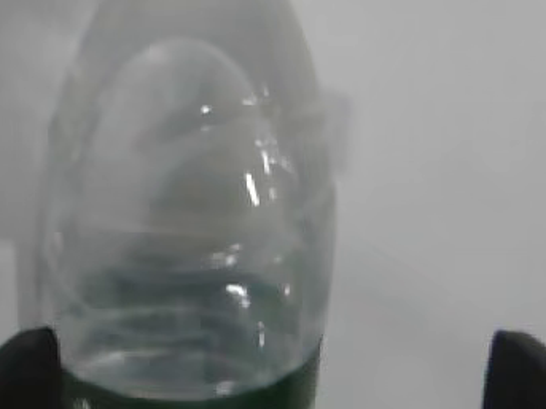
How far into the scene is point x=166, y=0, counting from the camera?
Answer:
0.165m
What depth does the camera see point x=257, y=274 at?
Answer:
0.191m
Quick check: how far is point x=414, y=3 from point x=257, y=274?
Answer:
0.073m
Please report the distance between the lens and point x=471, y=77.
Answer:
0.170m
